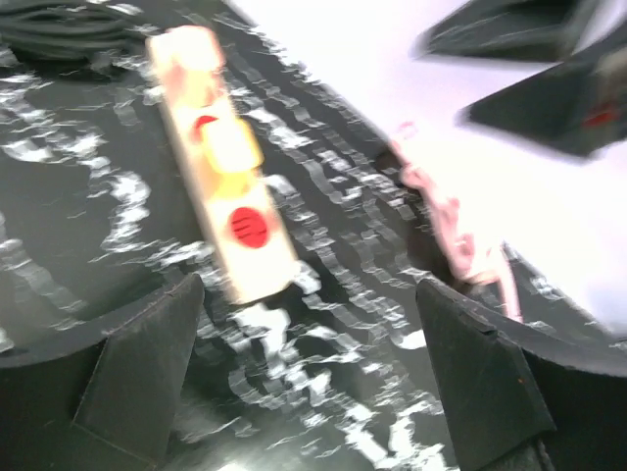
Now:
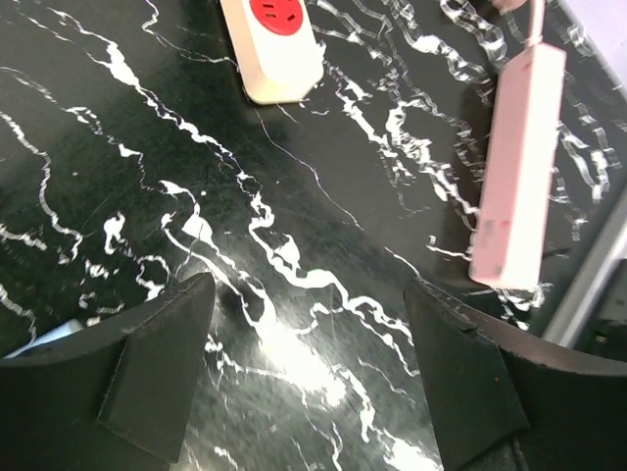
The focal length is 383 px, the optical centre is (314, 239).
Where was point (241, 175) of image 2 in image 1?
out of view
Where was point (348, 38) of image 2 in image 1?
[342, 360]
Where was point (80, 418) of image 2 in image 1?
on the gripper
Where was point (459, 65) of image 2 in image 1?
hidden
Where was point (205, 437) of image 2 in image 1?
out of view
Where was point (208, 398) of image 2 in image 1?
out of view
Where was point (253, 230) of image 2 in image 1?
out of view
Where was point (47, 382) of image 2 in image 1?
on the gripper
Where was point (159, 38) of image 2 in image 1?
hidden
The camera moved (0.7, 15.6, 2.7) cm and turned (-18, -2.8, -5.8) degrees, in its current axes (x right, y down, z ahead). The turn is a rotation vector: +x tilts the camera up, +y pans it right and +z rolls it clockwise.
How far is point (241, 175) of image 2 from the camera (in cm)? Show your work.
In image 1: out of view, so can't triangulate
Depth by eye ~ 25.5 cm
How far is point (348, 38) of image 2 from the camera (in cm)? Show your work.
In image 1: (342, 360)
Lens distortion: small
With the camera's turn undone = (342, 360) rotated by (18, 2.8, 5.8) degrees = (353, 239)
Shift in y = 239 - 38 = 201 px
Pixels from centre = 239 - 239 = 0 px
Depth = (focal length * move down - pixels from centre * move ahead) / shift = (383 * 15.6 - 0 * 2.7) / 201 = (5974.8 - 0) / 201 = 5974.8 / 201 = 29.7 cm
